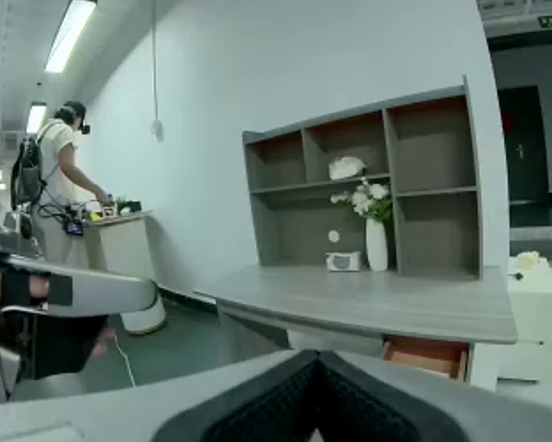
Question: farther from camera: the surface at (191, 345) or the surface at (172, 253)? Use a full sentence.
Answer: Seen from the camera, of the surface at (191, 345) and the surface at (172, 253) the further one is the surface at (172, 253).

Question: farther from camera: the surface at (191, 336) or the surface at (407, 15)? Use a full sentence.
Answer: Seen from the camera, of the surface at (191, 336) and the surface at (407, 15) the further one is the surface at (191, 336).

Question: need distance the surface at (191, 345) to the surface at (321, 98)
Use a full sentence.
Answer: The surface at (191, 345) and the surface at (321, 98) sit about 143.9cm from each other.

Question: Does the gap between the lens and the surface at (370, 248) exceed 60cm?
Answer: Yes

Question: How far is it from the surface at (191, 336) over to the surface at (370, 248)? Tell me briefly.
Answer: Straight-line distance, the surface at (191, 336) to the surface at (370, 248): 123.5cm.

